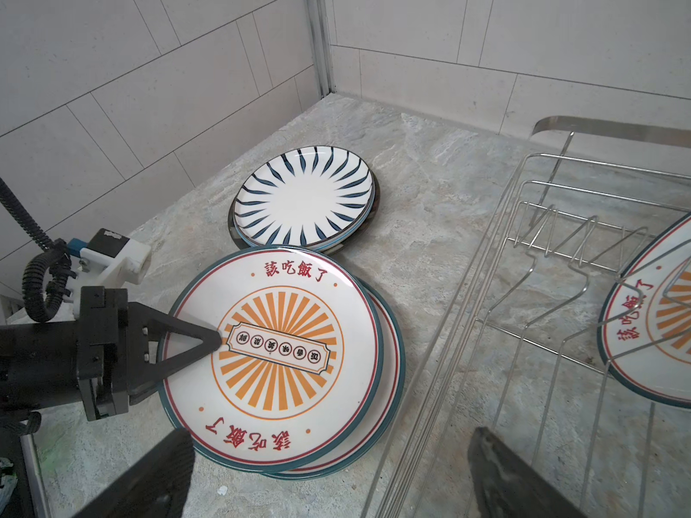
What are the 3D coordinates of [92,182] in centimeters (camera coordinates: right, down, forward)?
(-41.8, -11.8, 45.4)

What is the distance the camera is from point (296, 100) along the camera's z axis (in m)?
0.689

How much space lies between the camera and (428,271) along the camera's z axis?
0.357 meters

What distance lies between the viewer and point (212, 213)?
1.555ft

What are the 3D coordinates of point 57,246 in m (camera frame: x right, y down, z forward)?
(-0.221, -0.010, 0.206)

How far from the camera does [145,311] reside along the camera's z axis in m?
0.225

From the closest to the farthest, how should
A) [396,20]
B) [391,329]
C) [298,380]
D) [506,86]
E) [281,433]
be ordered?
[281,433] < [298,380] < [391,329] < [506,86] < [396,20]

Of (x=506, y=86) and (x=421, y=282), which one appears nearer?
(x=421, y=282)

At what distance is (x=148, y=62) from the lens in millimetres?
457

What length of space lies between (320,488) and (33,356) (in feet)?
0.760

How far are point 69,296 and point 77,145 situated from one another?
35.4 centimetres

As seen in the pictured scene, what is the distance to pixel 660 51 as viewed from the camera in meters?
0.377

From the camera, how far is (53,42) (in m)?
0.372

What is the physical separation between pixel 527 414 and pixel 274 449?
0.712 ft

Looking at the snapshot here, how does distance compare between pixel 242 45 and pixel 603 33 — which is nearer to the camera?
pixel 603 33

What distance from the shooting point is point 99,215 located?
0.477 metres

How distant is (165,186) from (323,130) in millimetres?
322

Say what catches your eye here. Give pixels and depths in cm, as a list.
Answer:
- orange-sunburst plate (278, 345): 27.5 cm
- black radial-striped plate (304, 200): 42.2 cm
